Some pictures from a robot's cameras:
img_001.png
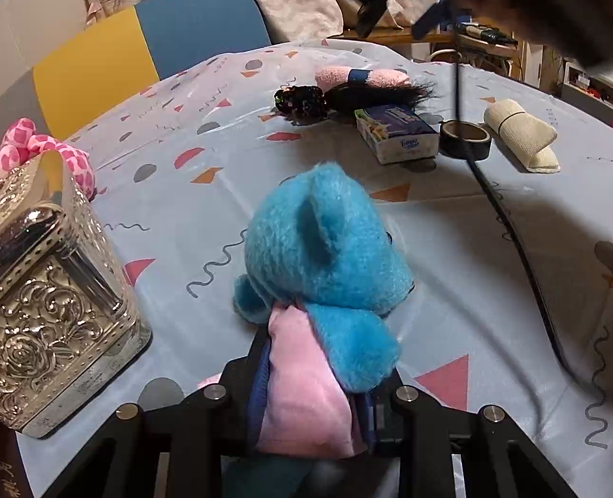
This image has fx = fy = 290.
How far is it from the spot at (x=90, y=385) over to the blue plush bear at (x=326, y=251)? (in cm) 14.0
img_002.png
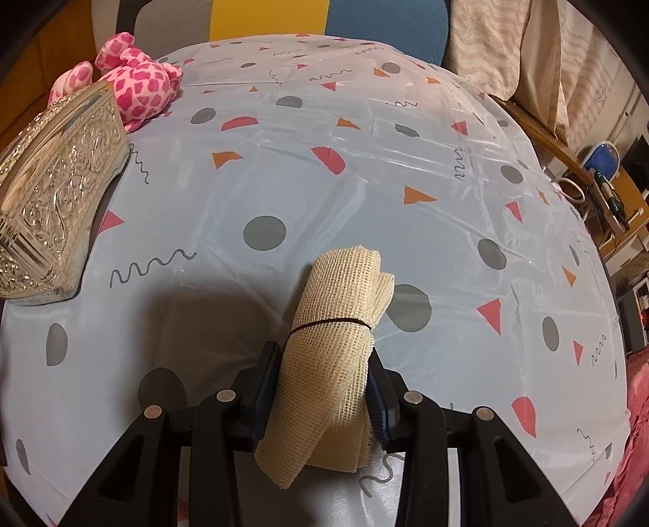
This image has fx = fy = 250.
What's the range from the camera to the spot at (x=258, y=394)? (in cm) 7.8
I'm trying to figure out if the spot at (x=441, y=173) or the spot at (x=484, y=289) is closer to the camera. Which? spot at (x=484, y=289)
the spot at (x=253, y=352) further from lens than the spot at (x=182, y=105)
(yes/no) no
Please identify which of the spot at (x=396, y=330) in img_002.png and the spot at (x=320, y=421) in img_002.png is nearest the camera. spot at (x=320, y=421) in img_002.png
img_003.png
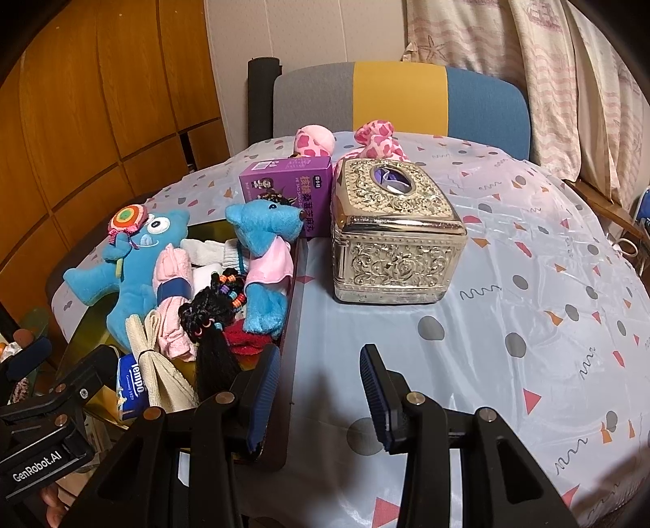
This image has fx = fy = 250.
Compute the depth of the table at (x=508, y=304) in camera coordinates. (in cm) 23.8
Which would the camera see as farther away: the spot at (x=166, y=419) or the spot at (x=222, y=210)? spot at (x=222, y=210)
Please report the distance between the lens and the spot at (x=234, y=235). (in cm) 33.3
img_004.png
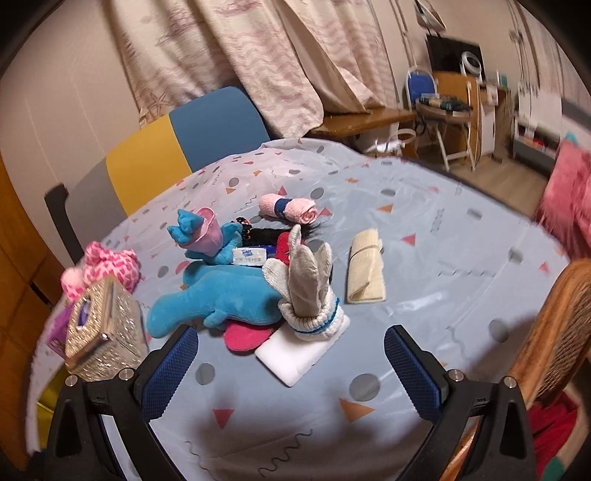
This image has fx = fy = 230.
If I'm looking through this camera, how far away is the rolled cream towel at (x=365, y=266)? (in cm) 25.7
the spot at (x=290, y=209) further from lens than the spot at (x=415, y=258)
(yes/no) yes
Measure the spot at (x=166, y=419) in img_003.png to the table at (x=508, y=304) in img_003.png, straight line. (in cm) 32.9
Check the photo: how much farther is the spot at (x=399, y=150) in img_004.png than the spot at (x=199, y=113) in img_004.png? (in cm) 12.2
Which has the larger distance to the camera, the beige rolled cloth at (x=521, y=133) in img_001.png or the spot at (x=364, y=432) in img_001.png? beige rolled cloth at (x=521, y=133) in img_001.png
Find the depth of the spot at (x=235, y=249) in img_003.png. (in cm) 27.8
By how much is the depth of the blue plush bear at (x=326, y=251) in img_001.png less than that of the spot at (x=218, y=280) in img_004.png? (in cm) 17.0
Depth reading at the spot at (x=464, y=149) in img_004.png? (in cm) 127.4
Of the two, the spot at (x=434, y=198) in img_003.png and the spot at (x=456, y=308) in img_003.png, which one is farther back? spot at (x=456, y=308) in img_003.png
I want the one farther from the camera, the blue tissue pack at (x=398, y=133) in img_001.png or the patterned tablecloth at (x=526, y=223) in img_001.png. blue tissue pack
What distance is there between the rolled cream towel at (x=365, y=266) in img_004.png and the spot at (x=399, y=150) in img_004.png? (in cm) 95.3
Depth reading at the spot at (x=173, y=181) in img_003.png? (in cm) 105.7
